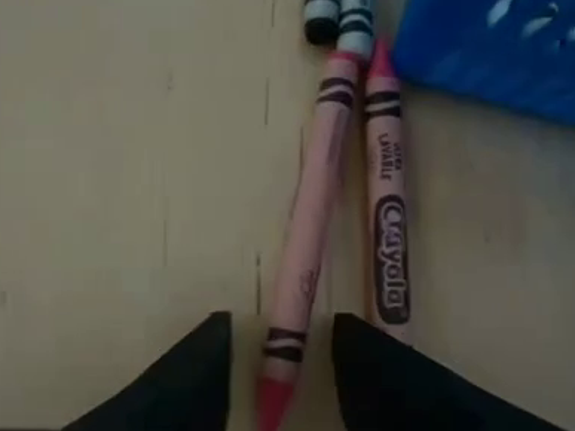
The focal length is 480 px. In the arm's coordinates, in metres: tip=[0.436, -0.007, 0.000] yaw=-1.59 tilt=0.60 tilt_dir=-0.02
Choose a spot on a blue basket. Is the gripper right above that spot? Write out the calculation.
Blue basket: pixel (568, 49)
Going straight down, the gripper lands at: (286, 337)
Gap right in the picture ≈ 0.050 m
Gap up in the picture ≈ 0.049 m
Picture right, in the arm's axes = (cos(yaw), sin(yaw)) = (cos(-1.59), sin(-1.59)) = (-0.019, -1.000)
Picture up, in the arm's axes = (-sin(yaw), cos(yaw)) = (1.000, -0.019)
Move = gap right · picture right + gap up · picture up = 0.050 · (-0.019, -1.000) + 0.049 · (1.000, -0.019) = (0.048, -0.051) m
Target = tip + move = (0.436, -0.007) + (0.048, -0.051) = (0.484, -0.058) m
Distance to move = √(0.048² + (-0.051)²) = 0.070 m
Lined up (within 0.02 m)? 0.070 ≥ 0.02, so no
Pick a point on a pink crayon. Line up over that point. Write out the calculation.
Pink crayon: pixel (302, 237)
Going straight down, the gripper lands at: (286, 337)
Gap right in the picture ≈ 0.004 m
Gap up in the picture ≈ 0.022 m
Picture right, in the arm's axes = (cos(yaw), sin(yaw)) = (cos(-1.59), sin(-1.59)) = (-0.019, -1.000)
Picture up, in the arm's axes = (-sin(yaw), cos(yaw)) = (1.000, -0.019)
Move = gap right · picture right + gap up · picture up = 0.004 · (-0.019, -1.000) + 0.022 · (1.000, -0.019) = (0.022, -0.004) m
Target = tip + move = (0.436, -0.007) + (0.022, -0.004) = (0.458, -0.011) m
Distance to move = √(0.022² + (-0.004)²) = 0.022 m
Lined up already (within 0.02 m)? 0.022 ≥ 0.02, so no
